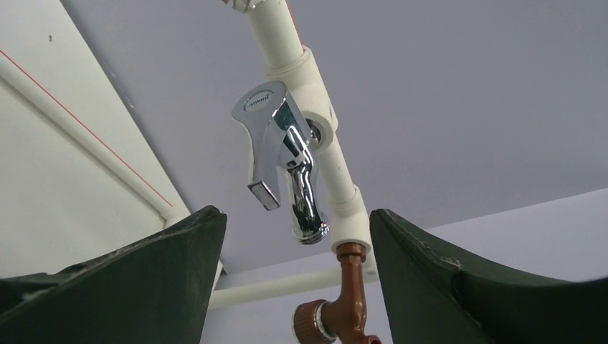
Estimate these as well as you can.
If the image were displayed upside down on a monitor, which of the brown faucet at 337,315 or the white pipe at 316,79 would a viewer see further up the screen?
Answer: the brown faucet
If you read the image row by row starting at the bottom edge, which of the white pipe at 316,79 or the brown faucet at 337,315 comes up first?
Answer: the brown faucet
